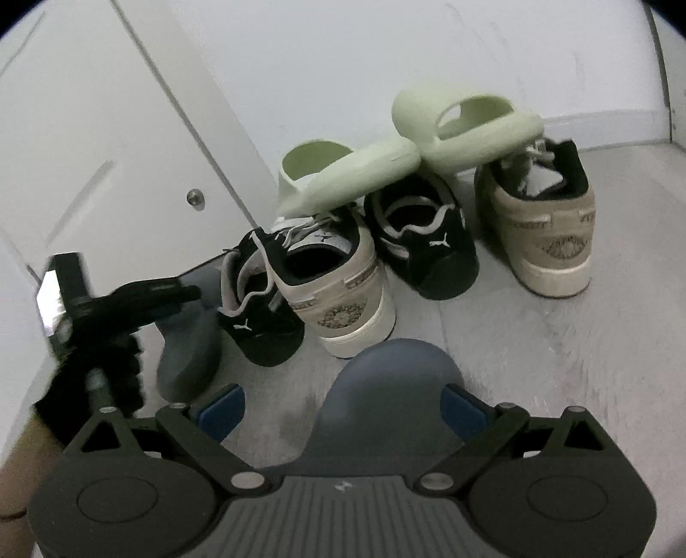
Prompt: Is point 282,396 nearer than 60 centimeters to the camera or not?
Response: Yes

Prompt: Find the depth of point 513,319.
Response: 23.7 centimeters

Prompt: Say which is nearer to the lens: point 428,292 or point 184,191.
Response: Point 428,292

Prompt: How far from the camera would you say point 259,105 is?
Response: 38.5 centimeters

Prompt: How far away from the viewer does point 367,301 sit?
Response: 25.6 centimeters

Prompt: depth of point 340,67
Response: 34.3 centimeters

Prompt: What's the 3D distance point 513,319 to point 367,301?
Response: 12.3 centimeters

